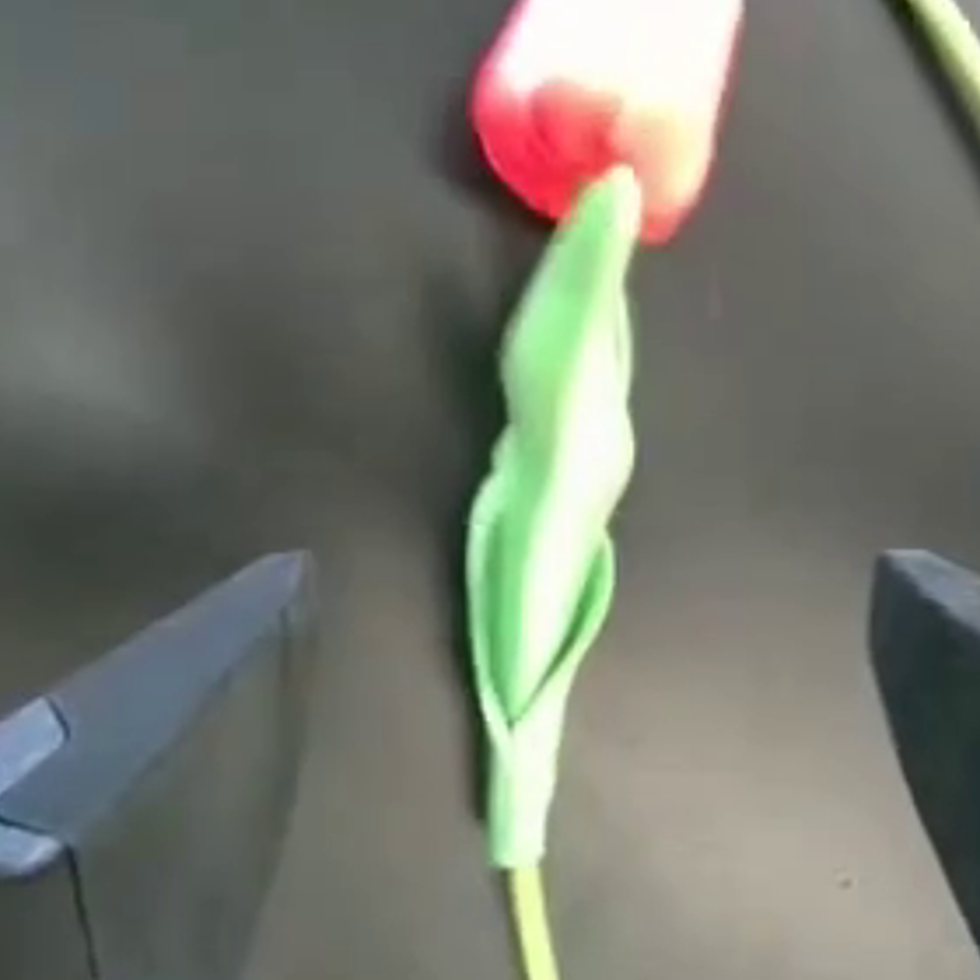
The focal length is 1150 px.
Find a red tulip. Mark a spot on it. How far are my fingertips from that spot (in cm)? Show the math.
Where the fingertips would meet: pixel (625, 611), depth ≈ 10.9 cm
Red tulip: pixel (610, 54), depth ≈ 16.1 cm
Forward = object depth - fingertip depth = 16.1 - 10.9 = 5.2 cm
Right of the fingertips ≈ 0.3 cm
Down from the fingertips ≈ -7.0 cm
Straight-line distance = √(forward² + right² + down²) = √(5.2² + 0.3² + (-7.0)²) = 8.7 cm
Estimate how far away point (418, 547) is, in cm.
19.3
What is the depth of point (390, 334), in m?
0.189
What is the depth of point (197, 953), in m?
0.075
